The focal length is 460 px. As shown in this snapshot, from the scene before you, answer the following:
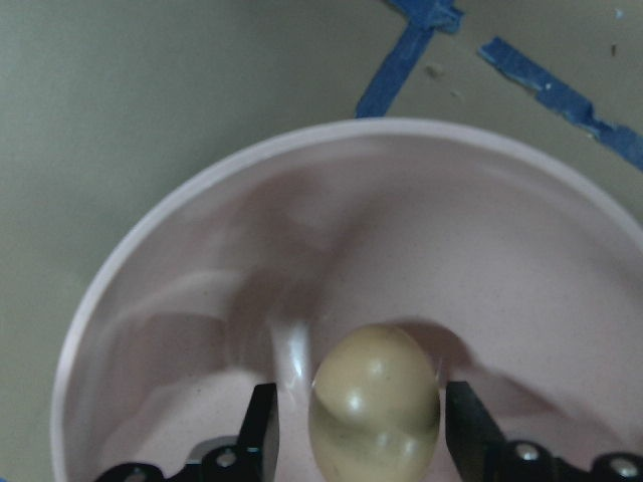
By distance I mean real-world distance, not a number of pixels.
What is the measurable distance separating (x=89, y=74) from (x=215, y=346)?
0.10 m

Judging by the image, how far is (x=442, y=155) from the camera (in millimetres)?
111

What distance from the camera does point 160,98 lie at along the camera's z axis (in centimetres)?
15.7

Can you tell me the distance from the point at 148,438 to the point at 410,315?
9.2 centimetres

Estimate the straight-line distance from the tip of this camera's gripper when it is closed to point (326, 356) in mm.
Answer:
21

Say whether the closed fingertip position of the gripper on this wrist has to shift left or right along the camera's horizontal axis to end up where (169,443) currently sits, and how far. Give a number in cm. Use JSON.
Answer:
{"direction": "left", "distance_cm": 5.9}

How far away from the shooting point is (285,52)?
0.508 feet

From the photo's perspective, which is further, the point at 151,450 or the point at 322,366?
the point at 322,366

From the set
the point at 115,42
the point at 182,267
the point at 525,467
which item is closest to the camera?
the point at 525,467

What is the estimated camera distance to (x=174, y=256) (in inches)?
4.68

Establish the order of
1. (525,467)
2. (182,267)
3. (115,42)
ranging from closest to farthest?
(525,467), (182,267), (115,42)

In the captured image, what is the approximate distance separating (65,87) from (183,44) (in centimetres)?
4.2

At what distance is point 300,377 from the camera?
0.17 metres

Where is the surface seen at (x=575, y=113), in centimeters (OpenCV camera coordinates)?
(8.6, -4.4, 16.0)

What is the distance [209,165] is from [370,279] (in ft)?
0.22

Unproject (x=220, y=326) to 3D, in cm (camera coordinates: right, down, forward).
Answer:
(-3.5, 2.9, 15.4)

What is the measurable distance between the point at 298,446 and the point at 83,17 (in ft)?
0.54

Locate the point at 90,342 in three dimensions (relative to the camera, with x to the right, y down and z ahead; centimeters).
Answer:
(-5.3, 2.3, 10.4)

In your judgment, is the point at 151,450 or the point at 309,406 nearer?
the point at 151,450

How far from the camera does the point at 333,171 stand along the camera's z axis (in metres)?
0.12

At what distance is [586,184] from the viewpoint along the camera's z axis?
0.538 ft

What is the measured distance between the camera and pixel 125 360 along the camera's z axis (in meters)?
0.12

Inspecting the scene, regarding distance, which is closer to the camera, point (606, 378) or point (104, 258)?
point (606, 378)

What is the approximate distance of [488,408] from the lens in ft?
0.54

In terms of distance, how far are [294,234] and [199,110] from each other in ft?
0.18

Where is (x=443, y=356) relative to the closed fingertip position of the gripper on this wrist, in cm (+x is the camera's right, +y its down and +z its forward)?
(3.0, -1.7, 0.6)
